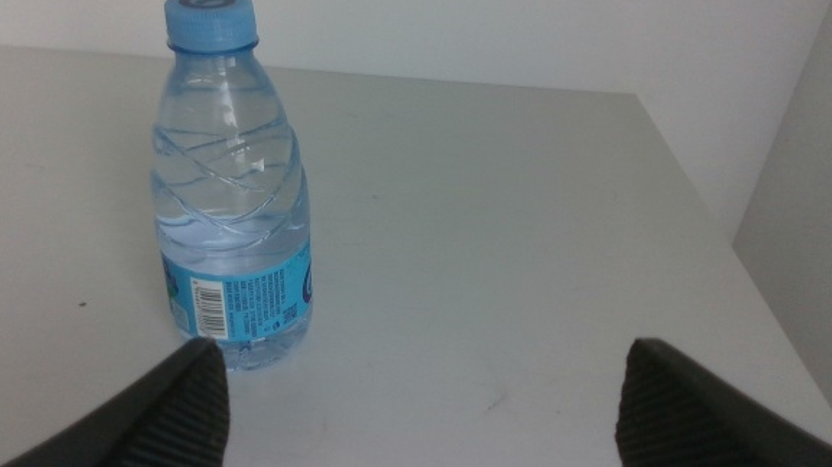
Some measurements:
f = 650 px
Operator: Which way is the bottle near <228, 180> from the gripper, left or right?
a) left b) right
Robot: a
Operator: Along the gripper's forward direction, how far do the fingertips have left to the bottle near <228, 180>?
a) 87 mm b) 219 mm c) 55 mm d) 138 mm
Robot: d
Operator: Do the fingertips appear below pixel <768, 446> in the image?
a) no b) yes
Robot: a
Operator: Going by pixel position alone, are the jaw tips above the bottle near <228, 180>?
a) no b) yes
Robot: a
